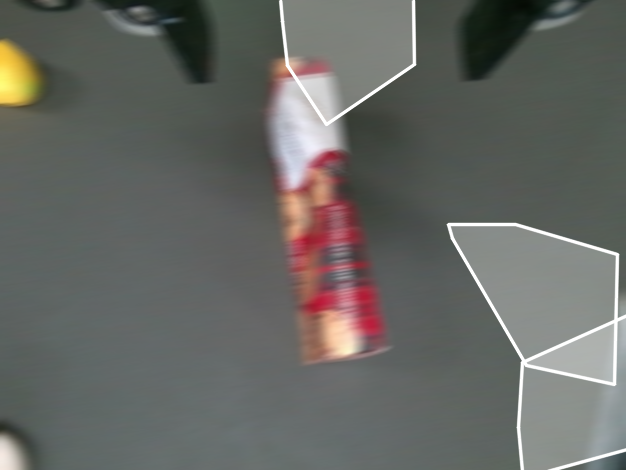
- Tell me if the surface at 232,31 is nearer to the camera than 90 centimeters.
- yes
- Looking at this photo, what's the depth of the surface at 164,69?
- 42.3 centimeters
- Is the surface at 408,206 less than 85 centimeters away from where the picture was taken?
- yes
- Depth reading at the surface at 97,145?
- 39.4 centimeters
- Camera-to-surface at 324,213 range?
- 31.5 centimeters
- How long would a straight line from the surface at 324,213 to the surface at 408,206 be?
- 12.6 centimeters
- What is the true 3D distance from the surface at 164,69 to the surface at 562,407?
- 48.3 centimeters
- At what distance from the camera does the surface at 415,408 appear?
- 36.2 centimeters
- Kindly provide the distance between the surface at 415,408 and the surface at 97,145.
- 36.7 centimeters
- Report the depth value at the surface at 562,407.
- 37.3 centimeters
